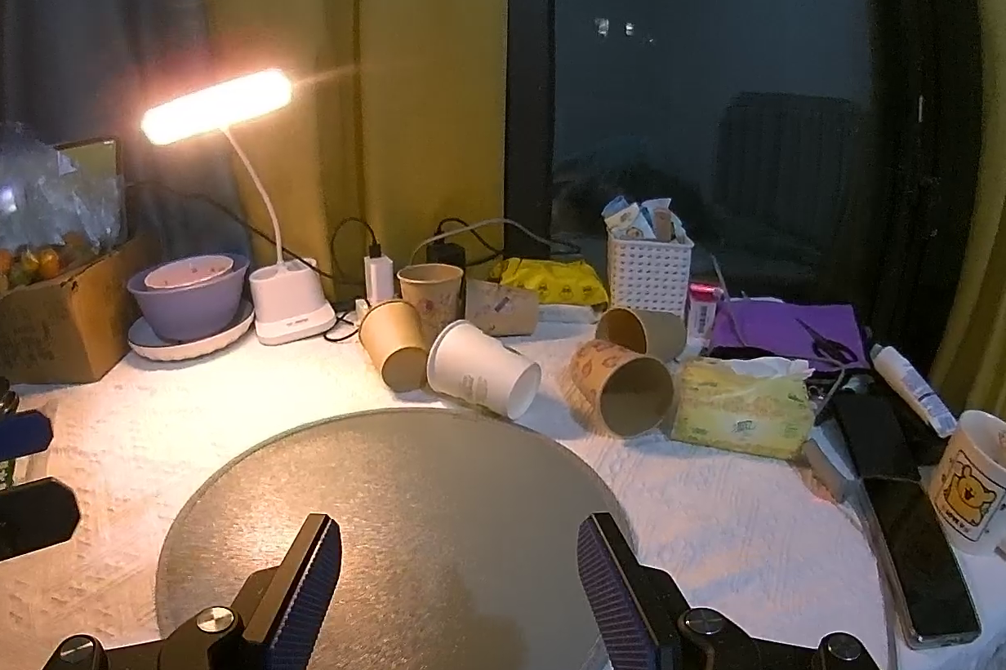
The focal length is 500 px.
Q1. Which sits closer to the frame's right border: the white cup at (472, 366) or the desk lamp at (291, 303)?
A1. the white cup

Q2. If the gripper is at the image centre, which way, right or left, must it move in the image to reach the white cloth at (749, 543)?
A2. right

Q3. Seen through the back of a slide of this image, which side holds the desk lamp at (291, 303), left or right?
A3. right

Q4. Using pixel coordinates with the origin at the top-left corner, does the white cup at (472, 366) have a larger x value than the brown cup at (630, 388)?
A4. no

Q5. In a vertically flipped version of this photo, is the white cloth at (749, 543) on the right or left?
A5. right

